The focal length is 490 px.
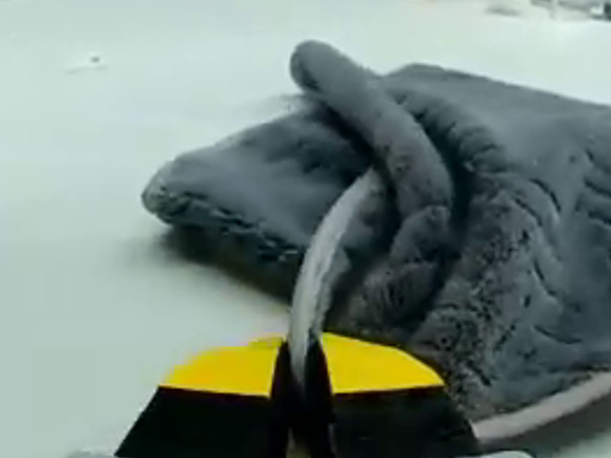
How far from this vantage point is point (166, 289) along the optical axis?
0.572 ft

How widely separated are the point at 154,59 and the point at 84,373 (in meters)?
0.35

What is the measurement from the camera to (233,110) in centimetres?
32.8

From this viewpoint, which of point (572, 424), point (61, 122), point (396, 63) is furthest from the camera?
point (396, 63)

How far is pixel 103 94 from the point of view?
1.106 feet

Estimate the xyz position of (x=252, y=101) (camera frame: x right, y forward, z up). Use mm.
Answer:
(-39, 345, 91)

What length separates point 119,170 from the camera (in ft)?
0.79

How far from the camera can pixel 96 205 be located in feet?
0.70

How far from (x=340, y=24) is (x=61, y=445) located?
648mm

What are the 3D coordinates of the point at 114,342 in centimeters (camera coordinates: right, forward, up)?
(-6.1, 15.0, -3.9)

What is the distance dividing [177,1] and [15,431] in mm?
758

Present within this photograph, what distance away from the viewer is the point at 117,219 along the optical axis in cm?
20.6

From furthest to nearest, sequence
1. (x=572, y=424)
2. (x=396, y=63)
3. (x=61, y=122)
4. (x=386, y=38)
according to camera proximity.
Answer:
(x=386, y=38)
(x=396, y=63)
(x=61, y=122)
(x=572, y=424)

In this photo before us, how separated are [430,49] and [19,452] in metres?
0.57

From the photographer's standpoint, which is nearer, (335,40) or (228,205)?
(228,205)

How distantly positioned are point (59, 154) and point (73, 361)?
0.15 m

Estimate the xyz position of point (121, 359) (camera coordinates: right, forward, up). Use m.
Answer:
(-0.056, 0.145, -0.043)

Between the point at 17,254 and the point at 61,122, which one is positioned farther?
the point at 61,122

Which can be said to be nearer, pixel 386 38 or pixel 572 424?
pixel 572 424

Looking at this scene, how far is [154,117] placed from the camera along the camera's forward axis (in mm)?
307

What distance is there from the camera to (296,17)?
0.67m

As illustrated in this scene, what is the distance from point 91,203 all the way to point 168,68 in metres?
0.23

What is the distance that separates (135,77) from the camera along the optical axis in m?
0.37
